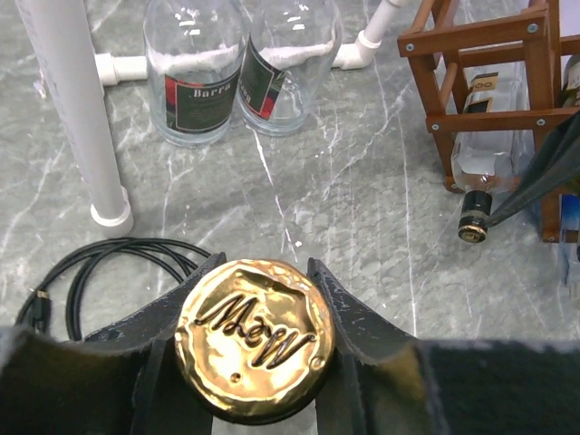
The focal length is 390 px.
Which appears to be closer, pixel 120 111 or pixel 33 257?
pixel 33 257

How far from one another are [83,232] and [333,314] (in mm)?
363

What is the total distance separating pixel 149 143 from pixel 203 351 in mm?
402

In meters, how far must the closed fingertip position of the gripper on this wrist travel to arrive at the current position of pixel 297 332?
0.064

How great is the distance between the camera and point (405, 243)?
48.0cm

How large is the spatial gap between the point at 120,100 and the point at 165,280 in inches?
8.72

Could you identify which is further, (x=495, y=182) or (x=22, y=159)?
(x=495, y=182)

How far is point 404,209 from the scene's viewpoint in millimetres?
500

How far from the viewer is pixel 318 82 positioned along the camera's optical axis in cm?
43.1

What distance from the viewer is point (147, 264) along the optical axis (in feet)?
1.276

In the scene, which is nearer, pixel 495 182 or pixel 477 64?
pixel 495 182

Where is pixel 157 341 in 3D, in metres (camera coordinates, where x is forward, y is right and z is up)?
(0.071, -0.024, -0.023)

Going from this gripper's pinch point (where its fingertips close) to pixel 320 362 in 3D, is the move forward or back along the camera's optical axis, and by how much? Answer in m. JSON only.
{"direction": "back", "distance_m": 0.067}

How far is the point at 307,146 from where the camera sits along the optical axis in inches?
19.59

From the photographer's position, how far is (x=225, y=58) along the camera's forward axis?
1.150ft

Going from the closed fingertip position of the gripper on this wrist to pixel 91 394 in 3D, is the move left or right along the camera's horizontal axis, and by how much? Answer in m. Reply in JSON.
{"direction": "left", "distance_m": 0.018}

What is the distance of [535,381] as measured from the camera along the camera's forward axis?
0.105 ft

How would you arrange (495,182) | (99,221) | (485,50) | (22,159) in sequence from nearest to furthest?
(99,221) → (22,159) → (495,182) → (485,50)

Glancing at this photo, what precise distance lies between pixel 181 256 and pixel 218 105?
0.513ft

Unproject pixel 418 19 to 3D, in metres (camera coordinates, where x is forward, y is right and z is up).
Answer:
(0.403, 0.132, 0.204)

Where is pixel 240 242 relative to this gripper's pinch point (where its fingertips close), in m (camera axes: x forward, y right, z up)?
(0.275, -0.046, -0.009)

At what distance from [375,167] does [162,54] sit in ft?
0.962

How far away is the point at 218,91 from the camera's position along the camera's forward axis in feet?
1.220

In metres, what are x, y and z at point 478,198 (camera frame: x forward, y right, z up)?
(0.425, 0.205, 0.020)

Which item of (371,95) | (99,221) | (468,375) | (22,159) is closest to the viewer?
(468,375)

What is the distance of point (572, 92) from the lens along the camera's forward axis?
0.439m

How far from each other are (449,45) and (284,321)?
0.371 m
